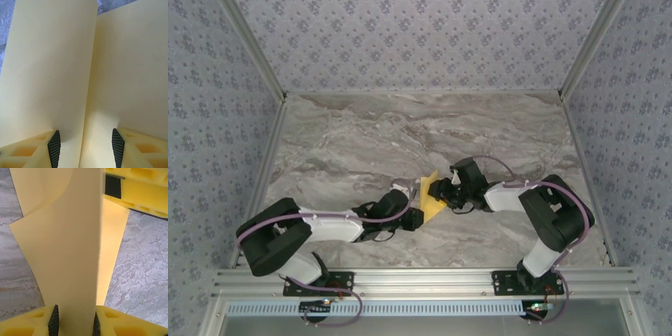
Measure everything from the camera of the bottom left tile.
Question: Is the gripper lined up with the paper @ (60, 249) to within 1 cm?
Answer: no

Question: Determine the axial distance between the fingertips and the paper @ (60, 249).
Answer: 0.7 in

